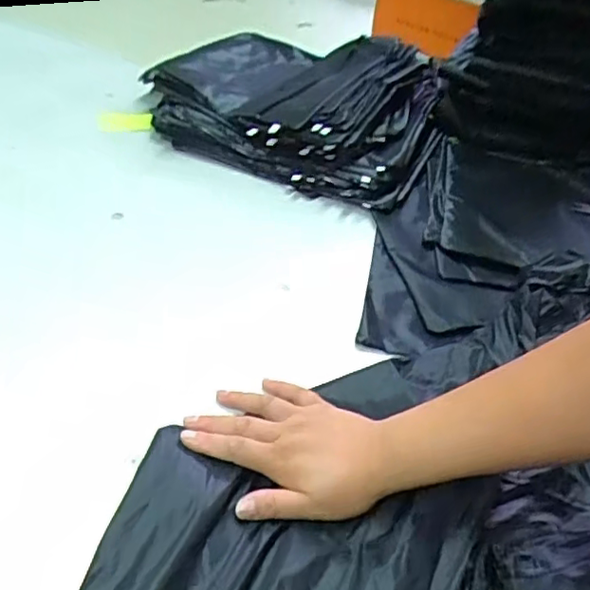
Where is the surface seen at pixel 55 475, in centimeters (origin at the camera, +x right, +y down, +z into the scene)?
(-42.2, 31.8, 105.7)

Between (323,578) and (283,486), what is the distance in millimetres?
72

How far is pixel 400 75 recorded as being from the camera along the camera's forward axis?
0.989 metres

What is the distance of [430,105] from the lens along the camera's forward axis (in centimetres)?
102.9

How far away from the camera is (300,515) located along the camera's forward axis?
1.415 ft

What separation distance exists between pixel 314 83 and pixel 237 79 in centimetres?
16.1

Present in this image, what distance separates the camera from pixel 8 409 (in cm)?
99.2

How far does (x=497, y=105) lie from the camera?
1.037 metres

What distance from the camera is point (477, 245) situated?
0.745 metres

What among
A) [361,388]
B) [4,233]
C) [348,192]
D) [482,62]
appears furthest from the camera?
[482,62]

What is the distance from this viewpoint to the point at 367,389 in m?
0.526

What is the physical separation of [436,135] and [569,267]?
43.7cm

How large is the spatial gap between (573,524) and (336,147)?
529mm

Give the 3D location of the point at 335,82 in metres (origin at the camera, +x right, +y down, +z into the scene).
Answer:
(0.064, -0.340, 0.958)

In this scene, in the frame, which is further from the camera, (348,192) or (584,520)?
(348,192)

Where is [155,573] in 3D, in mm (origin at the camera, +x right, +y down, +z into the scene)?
(-88, 175, 377)

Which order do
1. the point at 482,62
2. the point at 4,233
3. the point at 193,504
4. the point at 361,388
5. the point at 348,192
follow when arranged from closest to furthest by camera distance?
the point at 193,504 < the point at 361,388 < the point at 348,192 < the point at 4,233 < the point at 482,62

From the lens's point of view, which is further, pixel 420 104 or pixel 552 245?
pixel 420 104

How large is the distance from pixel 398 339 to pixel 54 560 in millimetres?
784

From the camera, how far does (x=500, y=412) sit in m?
0.405

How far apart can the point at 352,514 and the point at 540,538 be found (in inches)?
5.48

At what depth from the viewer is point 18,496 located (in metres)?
1.038

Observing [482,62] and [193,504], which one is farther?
[482,62]
